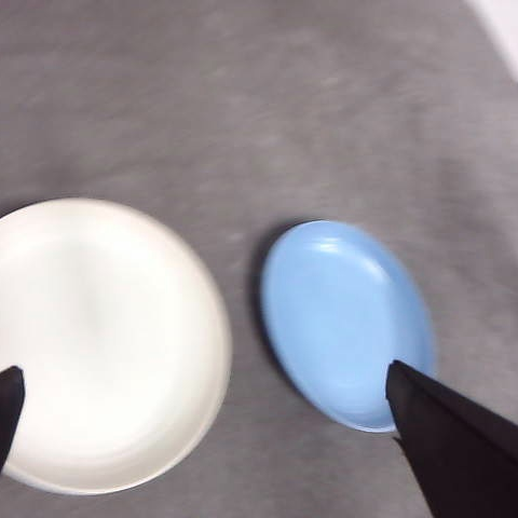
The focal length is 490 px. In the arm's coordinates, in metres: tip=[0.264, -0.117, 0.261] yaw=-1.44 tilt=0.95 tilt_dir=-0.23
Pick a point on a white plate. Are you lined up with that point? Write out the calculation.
White plate: at (86, 340)
Spot straight below the gripper: (45, 472)
Gap right in the picture: about 0.016 m
Gap up in the picture: about 0.090 m
Picture right, in the arm's axes = (cos(yaw), sin(yaw)) = (cos(-1.44), sin(-1.44)) = (0.130, -0.991)
Picture up, in the arm's axes = (-sin(yaw), cos(yaw)) = (0.991, 0.130)
Move = gap right * picture right + gap up * picture up = 0.016 * (0.130, -0.991) + 0.090 * (0.991, 0.130) = (0.091, -0.004) m
Goal = tip + move = (0.264, -0.117) + (0.091, -0.004) = (0.355, -0.121) m
Distance to move = sqrt(0.091^2 + (-0.004)^2) = 0.091 m
Lined up (within 0.02 m)? 0.091 >= 0.02, so no
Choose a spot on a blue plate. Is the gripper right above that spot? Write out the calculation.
Blue plate: at (345, 325)
Spot straight below the gripper: (45, 472)
Gap right in the picture: about 0.261 m
Gap up in the picture: about 0.142 m
Picture right, in the arm's axes = (cos(yaw), sin(yaw)) = (cos(-1.44), sin(-1.44)) = (0.130, -0.991)
Picture up, in the arm's axes = (-sin(yaw), cos(yaw)) = (0.991, 0.130)
Move = gap right * picture right + gap up * picture up = 0.261 * (0.130, -0.991) + 0.142 * (0.991, 0.130) = (0.175, -0.240) m
Goal = tip + move = (0.264, -0.117) + (0.175, -0.240) = (0.439, -0.357) m
Distance to move = sqrt(0.175^2 + (-0.240)^2) = 0.297 m
Lined up (within 0.02 m)? 0.297 >= 0.02, so no
